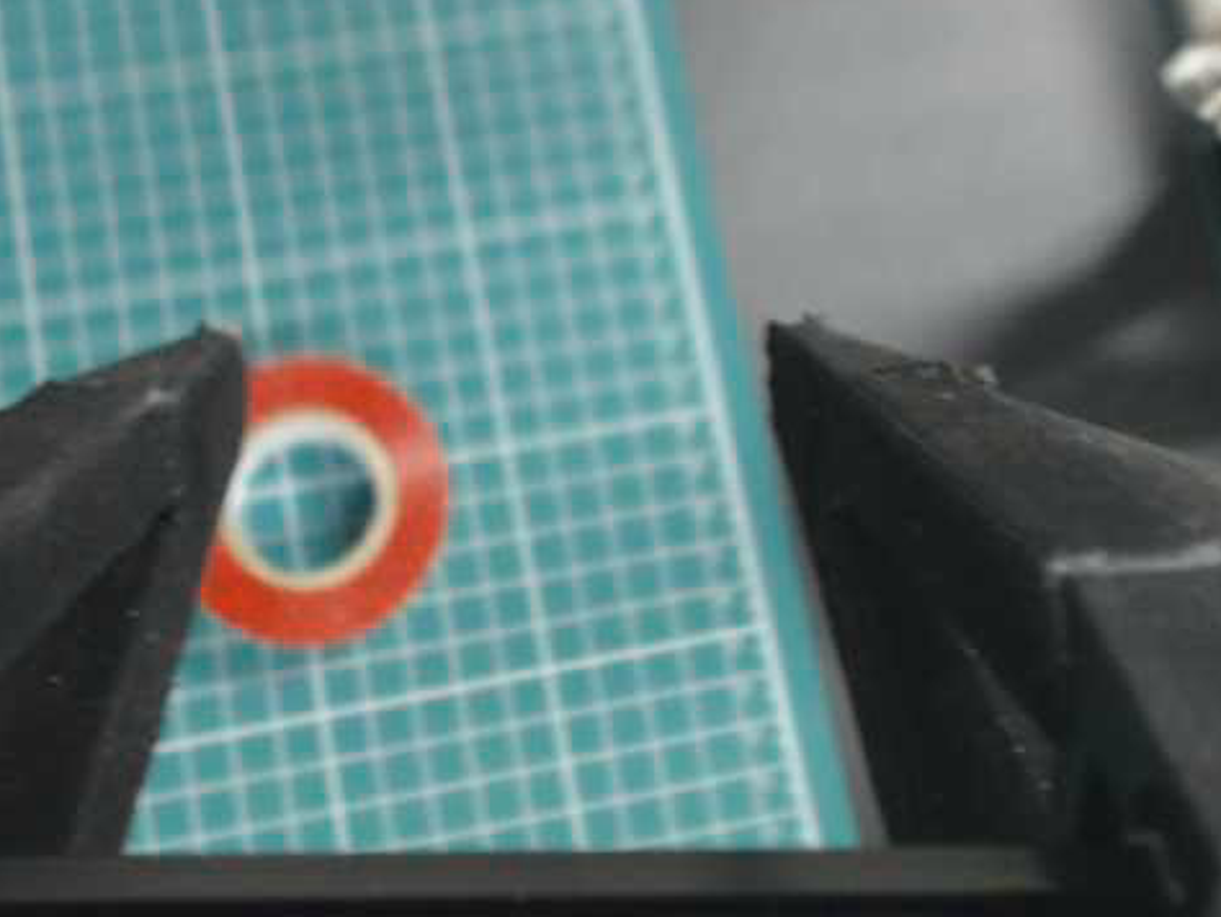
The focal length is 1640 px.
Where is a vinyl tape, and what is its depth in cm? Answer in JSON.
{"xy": [418, 513], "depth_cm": 34.6}
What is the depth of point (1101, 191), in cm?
39.7
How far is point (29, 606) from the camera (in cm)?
10.7
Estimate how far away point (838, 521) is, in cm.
14.4
